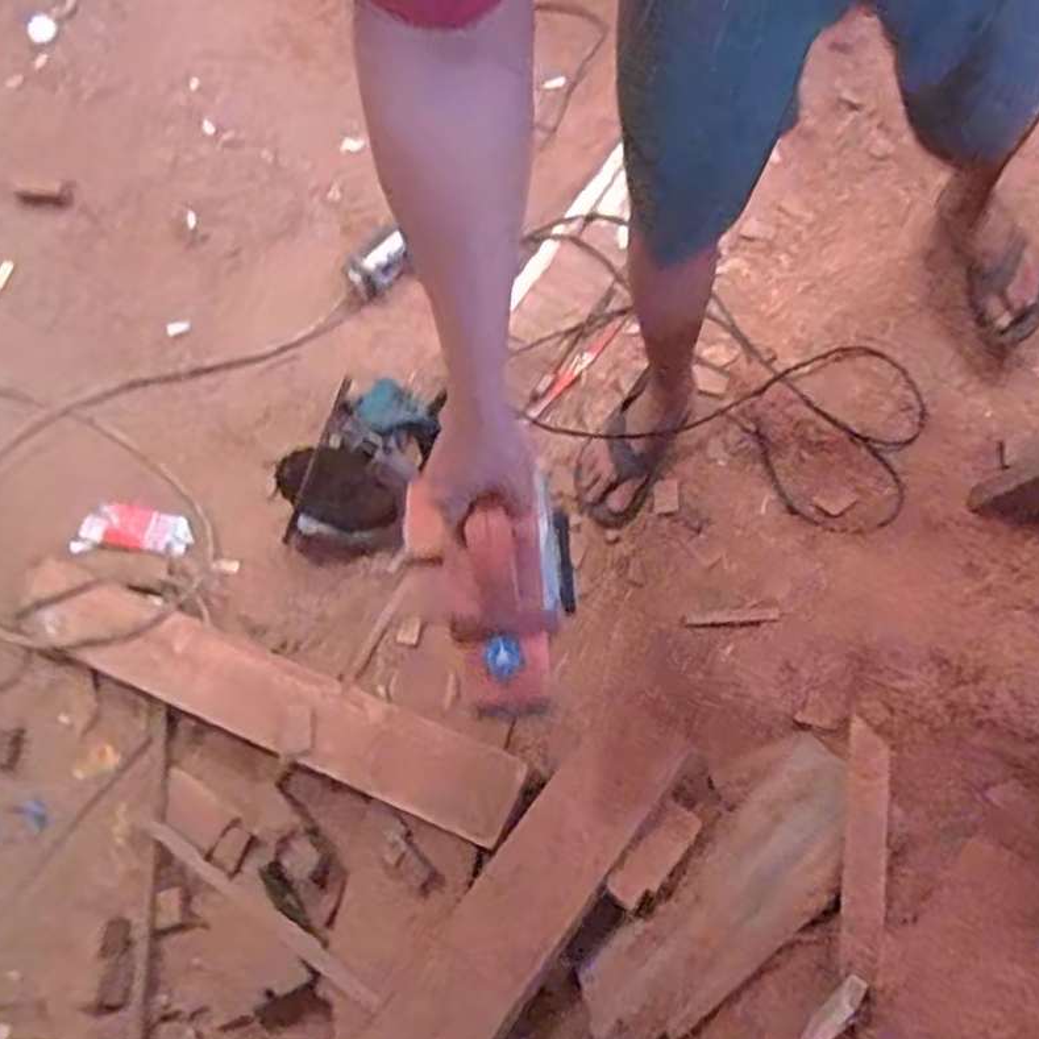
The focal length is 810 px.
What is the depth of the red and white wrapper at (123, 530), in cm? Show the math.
Edges: (76, 531), (194, 537)
Real size ≈ 17.4 cm
Size in the image = √((194 − 76)² + (537 − 531)²) = 118 px
Distance from the camera = focal length × real size / size in the image = 810 × 17.4 / 118 = 119.4 cm
